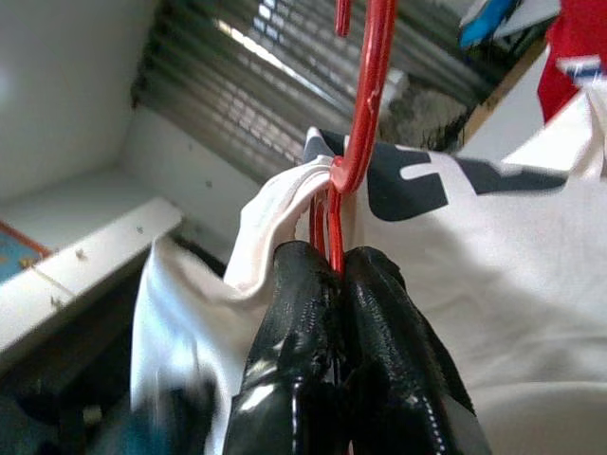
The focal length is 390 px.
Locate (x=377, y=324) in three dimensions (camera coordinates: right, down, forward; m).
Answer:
(0.012, 0.017, 0.065)

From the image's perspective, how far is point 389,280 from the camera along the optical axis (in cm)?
7.6

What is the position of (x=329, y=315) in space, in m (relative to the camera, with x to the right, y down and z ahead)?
(0.004, 0.016, 0.067)

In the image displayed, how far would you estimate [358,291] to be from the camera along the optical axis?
75 millimetres

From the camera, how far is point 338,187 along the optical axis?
9.9 cm

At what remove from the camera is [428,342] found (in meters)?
0.06

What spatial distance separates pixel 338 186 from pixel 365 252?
0.02 metres

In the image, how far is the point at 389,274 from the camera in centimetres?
8.0

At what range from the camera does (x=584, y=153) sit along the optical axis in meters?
0.32

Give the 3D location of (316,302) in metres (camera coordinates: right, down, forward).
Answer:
(0.002, 0.014, 0.068)

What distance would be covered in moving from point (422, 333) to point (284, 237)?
0.167 ft

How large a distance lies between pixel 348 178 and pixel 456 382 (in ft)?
0.16

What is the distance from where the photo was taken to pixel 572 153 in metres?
0.33

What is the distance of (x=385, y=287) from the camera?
7.3 cm

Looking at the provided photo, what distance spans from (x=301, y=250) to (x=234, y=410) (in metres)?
0.04

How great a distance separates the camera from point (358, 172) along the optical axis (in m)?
0.09
